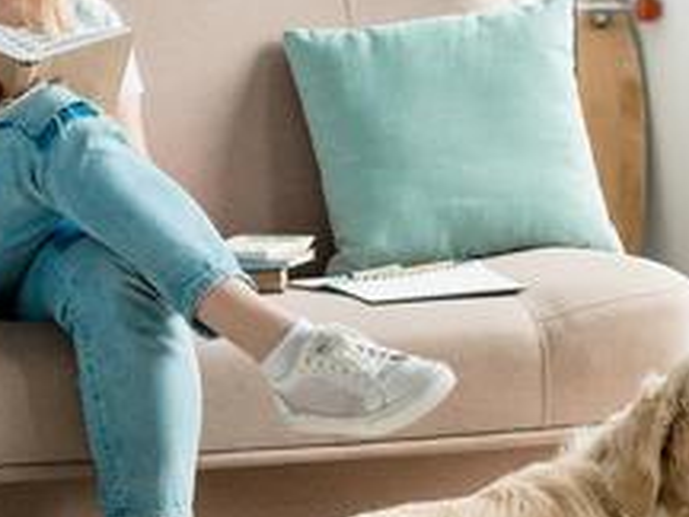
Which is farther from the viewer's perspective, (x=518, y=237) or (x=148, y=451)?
(x=518, y=237)

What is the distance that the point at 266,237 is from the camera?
3300 millimetres

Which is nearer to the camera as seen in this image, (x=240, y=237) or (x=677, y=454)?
(x=677, y=454)

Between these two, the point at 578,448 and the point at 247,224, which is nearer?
the point at 578,448

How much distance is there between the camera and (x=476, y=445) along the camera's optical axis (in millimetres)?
3037

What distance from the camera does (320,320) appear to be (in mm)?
2966

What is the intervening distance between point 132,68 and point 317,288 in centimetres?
39

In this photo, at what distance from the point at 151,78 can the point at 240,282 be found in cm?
77

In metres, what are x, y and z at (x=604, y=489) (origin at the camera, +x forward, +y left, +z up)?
(2.72, -0.27, -0.24)

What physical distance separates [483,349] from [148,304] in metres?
0.43

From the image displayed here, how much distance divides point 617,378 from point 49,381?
0.69 m

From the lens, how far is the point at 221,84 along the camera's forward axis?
11.6 ft

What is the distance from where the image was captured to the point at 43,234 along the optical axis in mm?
2912

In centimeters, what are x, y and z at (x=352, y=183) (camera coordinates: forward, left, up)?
(343, -1, 10)

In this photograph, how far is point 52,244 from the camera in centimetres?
292

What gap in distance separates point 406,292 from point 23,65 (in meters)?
0.54

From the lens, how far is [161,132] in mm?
3486

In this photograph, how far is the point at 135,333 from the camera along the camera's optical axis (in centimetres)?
277

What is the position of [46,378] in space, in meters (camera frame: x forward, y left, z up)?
(2.82, 0.32, -0.13)

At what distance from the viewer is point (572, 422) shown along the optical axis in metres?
3.08

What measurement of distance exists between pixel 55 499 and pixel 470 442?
0.48 metres
